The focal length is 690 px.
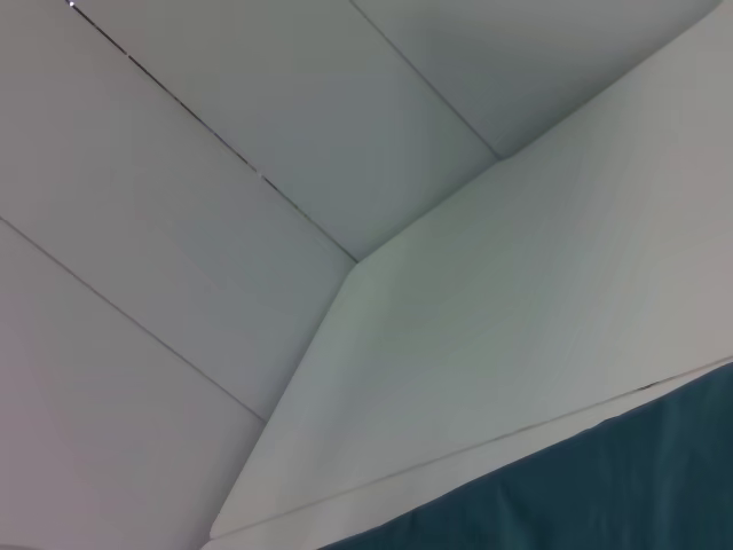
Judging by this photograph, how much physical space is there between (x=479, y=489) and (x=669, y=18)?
0.650 m

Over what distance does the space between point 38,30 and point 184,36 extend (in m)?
0.215

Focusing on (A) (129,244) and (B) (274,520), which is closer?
(B) (274,520)

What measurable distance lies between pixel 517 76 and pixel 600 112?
0.136 meters

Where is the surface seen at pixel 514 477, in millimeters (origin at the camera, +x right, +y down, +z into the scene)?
(104, 146, 512)

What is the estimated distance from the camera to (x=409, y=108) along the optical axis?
105.0 cm

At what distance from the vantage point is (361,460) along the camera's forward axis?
729 millimetres

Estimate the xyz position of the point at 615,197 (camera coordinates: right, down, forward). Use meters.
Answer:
(0.242, -0.081, 0.698)

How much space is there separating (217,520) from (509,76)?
2.398 ft

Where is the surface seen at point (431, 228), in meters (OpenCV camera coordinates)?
(0.093, -0.080, 1.108)

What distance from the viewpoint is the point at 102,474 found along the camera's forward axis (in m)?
0.907

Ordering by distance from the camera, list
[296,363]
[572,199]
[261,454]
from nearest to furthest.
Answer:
[572,199] → [261,454] → [296,363]

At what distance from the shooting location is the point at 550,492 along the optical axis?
46.9 cm

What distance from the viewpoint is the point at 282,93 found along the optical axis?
1095 mm

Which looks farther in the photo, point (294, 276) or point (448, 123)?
point (294, 276)

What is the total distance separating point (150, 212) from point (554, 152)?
604mm

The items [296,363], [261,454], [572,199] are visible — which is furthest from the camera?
[296,363]

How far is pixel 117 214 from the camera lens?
3.400 feet

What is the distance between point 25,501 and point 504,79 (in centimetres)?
82.8

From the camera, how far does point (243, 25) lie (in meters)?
1.035

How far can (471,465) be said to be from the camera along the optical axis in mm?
566

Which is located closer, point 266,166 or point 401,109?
point 401,109

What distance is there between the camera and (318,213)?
1.239 meters
